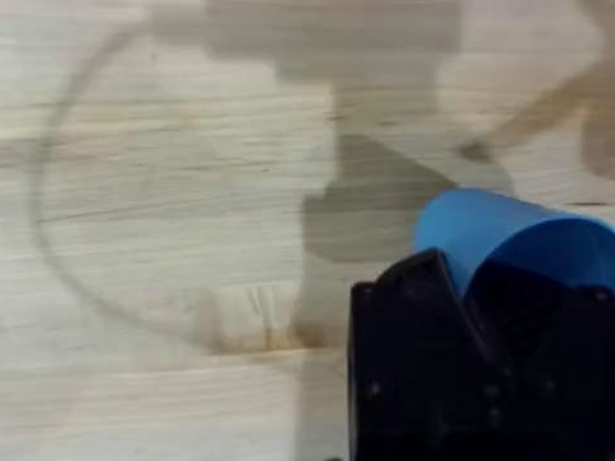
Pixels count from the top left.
- depth reading for the surface at (158, 32) (cm): 25.2
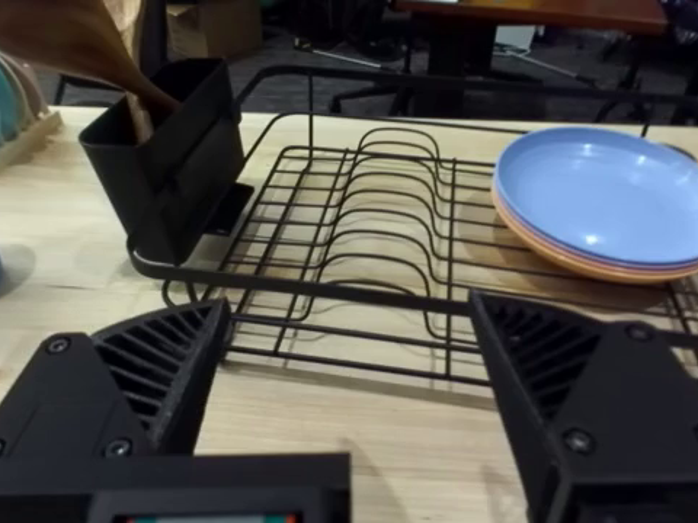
- depth reading for the surface at (125, 307) (cm): 39.7
